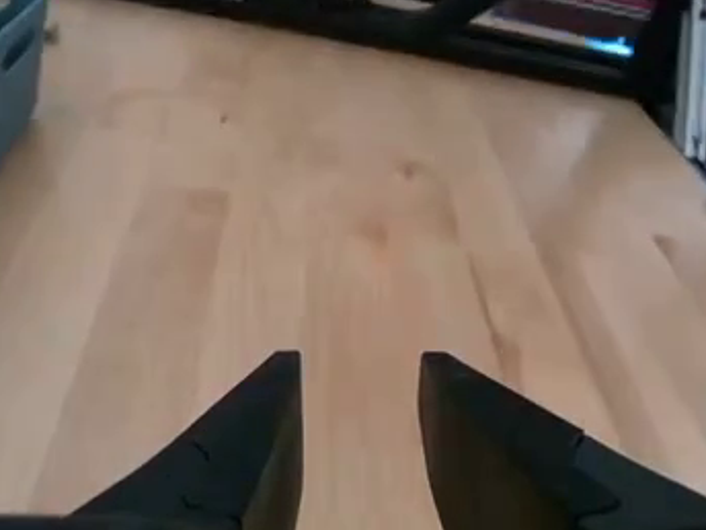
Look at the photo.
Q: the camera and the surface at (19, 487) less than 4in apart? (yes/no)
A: No
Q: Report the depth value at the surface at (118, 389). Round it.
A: 10in
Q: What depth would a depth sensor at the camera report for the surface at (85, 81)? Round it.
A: 18in
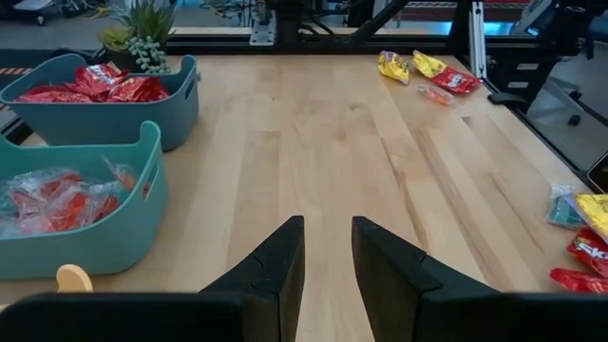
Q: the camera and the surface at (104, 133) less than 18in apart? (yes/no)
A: Yes
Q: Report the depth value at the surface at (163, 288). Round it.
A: 10in
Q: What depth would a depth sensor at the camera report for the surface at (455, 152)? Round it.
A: 16in
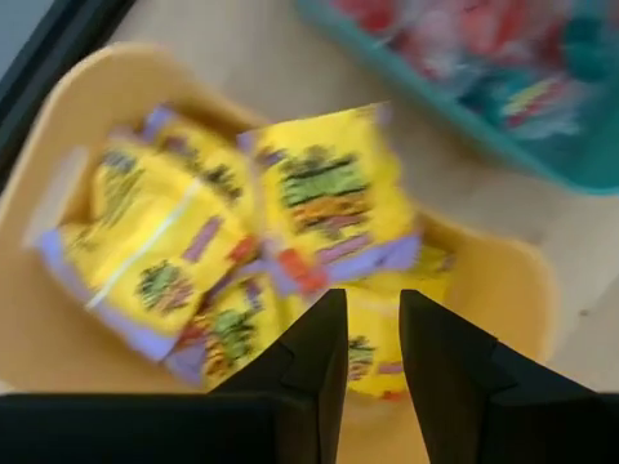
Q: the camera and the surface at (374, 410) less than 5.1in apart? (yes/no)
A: No
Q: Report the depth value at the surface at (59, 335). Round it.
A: 8in
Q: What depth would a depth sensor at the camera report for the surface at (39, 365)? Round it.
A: 7in
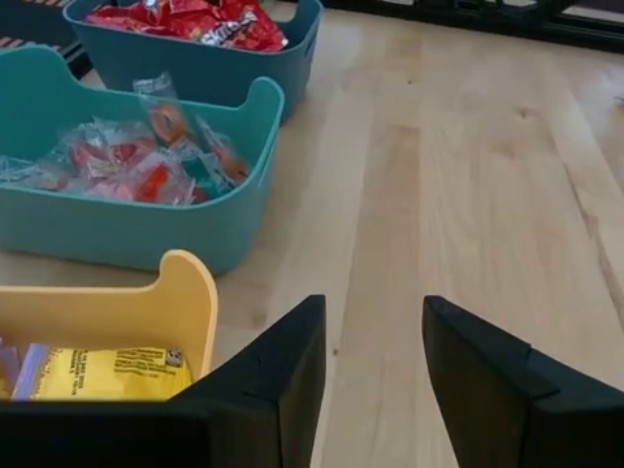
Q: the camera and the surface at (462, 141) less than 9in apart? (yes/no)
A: No
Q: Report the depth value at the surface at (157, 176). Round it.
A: 11in
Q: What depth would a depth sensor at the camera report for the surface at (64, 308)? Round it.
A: 8in
